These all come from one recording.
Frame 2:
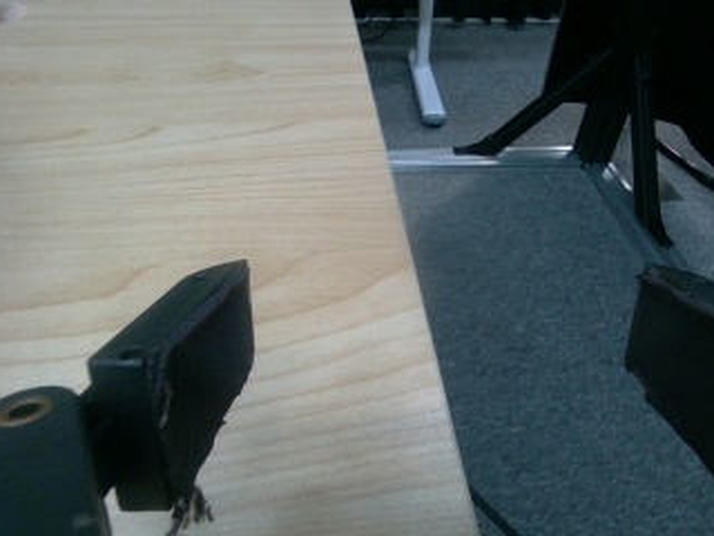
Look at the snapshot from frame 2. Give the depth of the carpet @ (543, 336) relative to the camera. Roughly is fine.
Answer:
approx. 88 cm
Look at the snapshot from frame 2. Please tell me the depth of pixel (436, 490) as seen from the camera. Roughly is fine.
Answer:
approx. 12 cm
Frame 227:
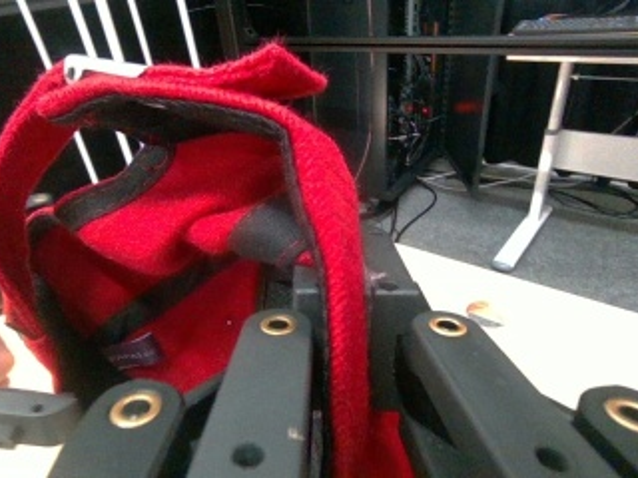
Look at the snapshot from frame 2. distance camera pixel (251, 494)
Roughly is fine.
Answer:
approx. 12 cm
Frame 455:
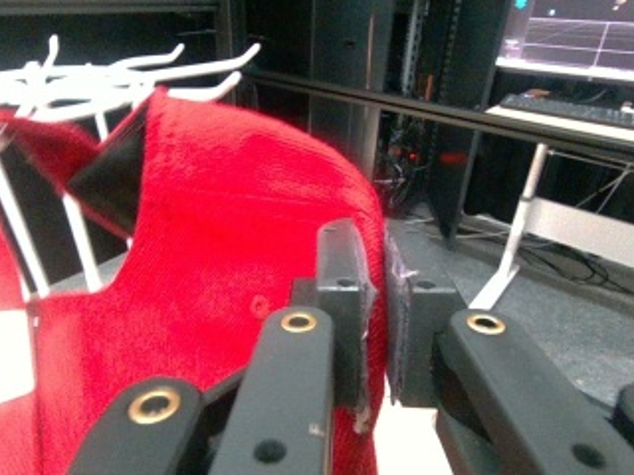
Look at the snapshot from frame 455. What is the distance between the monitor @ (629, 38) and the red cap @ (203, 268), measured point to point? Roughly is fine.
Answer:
approx. 155 cm
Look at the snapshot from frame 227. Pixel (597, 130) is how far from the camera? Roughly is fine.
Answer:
approx. 179 cm
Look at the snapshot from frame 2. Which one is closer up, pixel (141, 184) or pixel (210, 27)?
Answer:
pixel (141, 184)
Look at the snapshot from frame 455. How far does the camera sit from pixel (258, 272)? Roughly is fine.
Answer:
approx. 14 cm
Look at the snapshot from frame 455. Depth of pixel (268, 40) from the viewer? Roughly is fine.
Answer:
approx. 159 cm
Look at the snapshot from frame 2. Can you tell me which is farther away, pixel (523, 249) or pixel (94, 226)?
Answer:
pixel (523, 249)
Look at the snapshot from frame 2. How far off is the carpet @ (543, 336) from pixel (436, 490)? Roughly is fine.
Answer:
approx. 84 cm
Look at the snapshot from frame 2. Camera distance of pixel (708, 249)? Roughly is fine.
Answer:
approx. 104 cm
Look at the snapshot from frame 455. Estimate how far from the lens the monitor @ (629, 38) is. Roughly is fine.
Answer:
approx. 122 cm
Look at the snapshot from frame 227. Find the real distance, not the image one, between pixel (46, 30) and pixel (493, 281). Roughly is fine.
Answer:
approx. 119 cm
